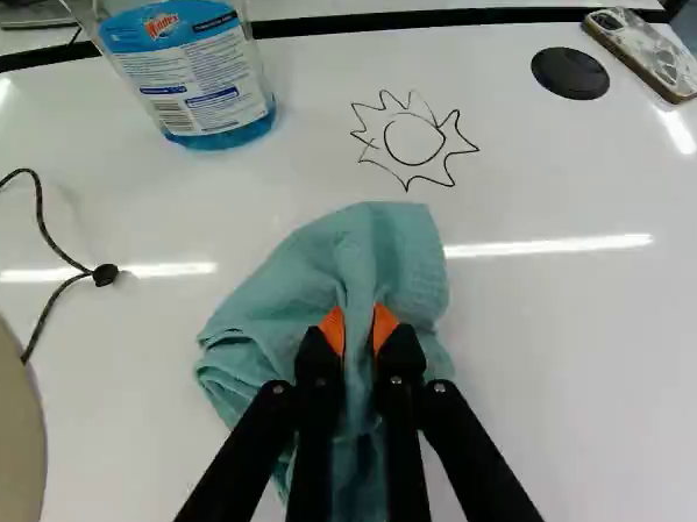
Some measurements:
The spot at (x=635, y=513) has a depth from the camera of sixteen centimetres.
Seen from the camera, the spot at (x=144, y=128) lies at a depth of thirty centimetres.
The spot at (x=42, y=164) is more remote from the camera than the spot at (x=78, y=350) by seven centimetres.
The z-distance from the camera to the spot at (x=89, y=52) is thirty-five centimetres.
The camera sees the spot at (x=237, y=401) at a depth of seventeen centimetres.
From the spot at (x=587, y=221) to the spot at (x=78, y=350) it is forty-four centimetres.
